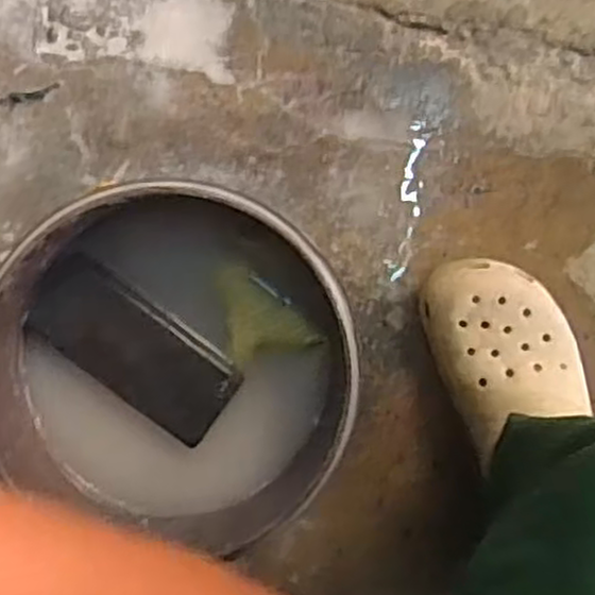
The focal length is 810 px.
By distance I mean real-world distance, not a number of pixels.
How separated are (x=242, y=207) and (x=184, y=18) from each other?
309 millimetres

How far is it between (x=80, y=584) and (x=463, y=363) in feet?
1.400

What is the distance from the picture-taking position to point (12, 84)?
70.2cm

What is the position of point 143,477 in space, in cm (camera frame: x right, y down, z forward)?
(-10.4, 12.0, 56.9)

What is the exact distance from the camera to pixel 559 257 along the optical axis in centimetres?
72.6

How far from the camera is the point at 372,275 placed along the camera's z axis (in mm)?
725

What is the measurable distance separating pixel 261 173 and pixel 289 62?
10.3 centimetres

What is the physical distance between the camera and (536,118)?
711mm

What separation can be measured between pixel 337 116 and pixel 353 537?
37.1 centimetres

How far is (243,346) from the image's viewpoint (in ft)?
1.797

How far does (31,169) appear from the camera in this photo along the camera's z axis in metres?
0.710

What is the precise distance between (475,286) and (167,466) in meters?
0.285

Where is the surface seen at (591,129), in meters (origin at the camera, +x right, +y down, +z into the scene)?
(0.265, -0.152, 0.715)

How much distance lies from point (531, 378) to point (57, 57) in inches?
19.28

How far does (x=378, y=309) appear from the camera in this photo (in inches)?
28.65

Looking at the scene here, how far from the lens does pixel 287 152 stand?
0.711 metres

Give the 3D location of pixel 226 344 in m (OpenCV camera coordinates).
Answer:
(-0.047, 0.030, 0.550)

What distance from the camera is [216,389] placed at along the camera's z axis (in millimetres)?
543
